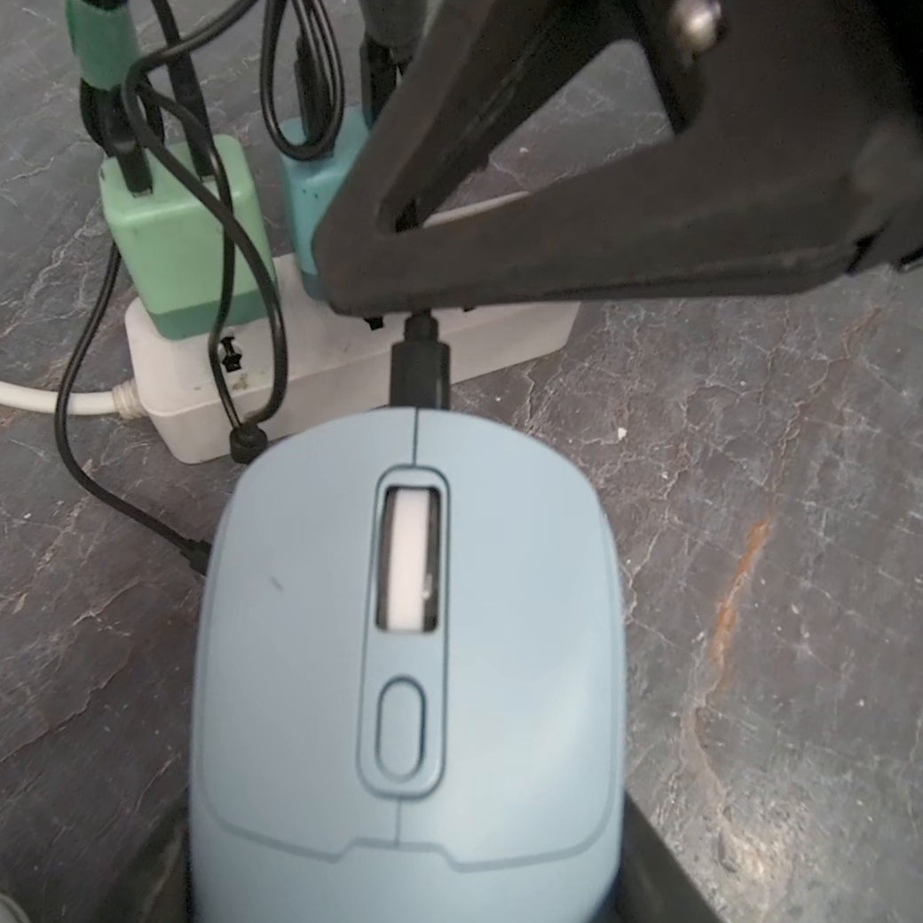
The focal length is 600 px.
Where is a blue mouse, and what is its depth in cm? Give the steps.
Position in the image: (406, 713)
Edge pixels: (193, 725), (623, 725)
Span in the image = 623 − 193 = 430 px
Actual span ≈ 5.6 cm
Depth = focal length × actual span / span in the image = 600 × 5.6 / 430 = 7.8 cm
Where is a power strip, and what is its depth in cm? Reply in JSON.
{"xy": [351, 369], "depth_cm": 19.7}
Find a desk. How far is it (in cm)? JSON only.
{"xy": [876, 623], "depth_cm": 19.3}
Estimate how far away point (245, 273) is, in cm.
17.8
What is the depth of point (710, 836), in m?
0.169
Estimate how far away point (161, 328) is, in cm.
18.9
